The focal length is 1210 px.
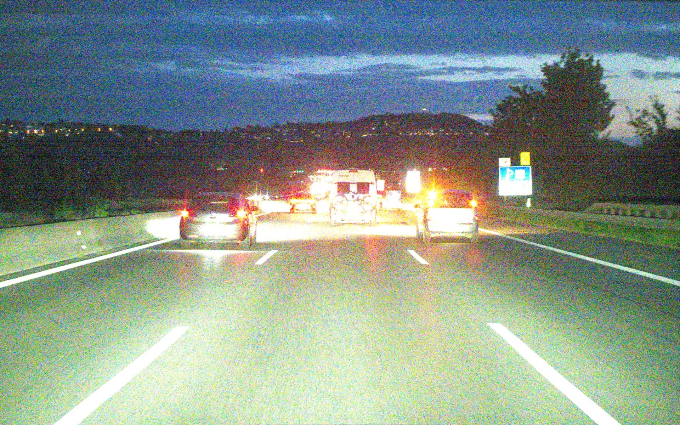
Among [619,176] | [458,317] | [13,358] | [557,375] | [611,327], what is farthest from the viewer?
[619,176]

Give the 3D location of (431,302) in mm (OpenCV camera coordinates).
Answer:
(1325, 1316, 17060)

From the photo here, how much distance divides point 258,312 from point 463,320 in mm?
2627

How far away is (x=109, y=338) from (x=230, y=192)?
59.6ft

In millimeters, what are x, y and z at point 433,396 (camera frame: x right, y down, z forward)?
(714, 1395, 9049)

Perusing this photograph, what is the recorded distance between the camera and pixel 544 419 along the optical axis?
828 cm

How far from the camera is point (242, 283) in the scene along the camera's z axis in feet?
66.1

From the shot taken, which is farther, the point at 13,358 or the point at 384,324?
the point at 384,324

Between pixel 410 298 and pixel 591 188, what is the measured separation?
6001 centimetres

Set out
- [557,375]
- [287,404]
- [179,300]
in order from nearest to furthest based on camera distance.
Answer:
[287,404] → [557,375] → [179,300]

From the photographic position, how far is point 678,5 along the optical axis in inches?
940

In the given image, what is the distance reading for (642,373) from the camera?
1035 centimetres

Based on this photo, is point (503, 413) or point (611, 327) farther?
point (611, 327)

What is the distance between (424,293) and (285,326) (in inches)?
199

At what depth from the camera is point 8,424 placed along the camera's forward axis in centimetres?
784

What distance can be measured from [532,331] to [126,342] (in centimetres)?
449

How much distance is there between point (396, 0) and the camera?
23451 millimetres

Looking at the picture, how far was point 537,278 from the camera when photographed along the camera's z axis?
22.1 metres

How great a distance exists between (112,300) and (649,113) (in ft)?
175

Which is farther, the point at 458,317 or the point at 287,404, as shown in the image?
the point at 458,317

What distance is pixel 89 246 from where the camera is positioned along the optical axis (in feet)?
89.1

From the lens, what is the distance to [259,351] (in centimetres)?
1167

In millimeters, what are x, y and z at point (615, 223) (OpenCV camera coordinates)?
(10251, 554, 44750)
